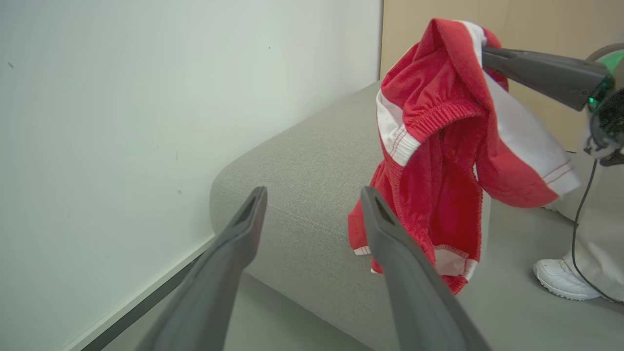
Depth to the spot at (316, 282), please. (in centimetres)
Around 41.4 cm
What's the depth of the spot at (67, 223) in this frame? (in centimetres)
Around 42.9 cm
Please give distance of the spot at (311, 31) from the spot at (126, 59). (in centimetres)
Around 63.3 cm
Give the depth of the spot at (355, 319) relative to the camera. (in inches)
Around 15.8 in
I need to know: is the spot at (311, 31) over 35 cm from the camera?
Yes
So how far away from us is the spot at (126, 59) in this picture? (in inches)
Around 17.5 in
